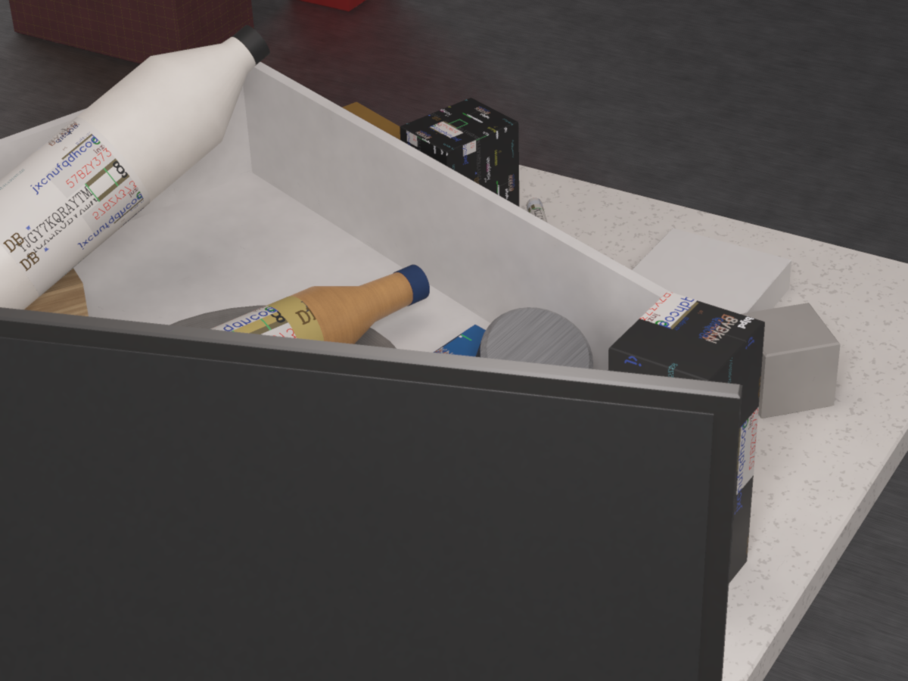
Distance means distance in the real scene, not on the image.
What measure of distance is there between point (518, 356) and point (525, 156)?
6.120ft

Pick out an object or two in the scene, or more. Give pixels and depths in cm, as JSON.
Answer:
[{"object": "block", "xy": [796, 361], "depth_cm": 138.0}]

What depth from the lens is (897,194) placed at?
3.04 metres

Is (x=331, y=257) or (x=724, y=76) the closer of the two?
(x=331, y=257)

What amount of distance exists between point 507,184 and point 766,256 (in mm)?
227

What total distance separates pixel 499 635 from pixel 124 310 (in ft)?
2.87

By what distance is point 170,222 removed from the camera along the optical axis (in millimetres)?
1670

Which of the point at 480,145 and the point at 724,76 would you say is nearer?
the point at 480,145

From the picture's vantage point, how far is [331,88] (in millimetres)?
3426

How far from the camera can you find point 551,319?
4.511 ft

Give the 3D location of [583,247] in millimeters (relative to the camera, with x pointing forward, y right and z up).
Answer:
(1389, 97, 70)

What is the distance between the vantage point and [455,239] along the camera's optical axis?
151.2 cm

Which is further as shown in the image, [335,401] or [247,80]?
[247,80]

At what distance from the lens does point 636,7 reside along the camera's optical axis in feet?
12.08

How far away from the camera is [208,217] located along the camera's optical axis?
5.499ft

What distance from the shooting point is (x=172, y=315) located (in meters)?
1.54

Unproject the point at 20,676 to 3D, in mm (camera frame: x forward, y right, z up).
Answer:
(819, -192, -148)

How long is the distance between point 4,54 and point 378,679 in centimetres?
303.1
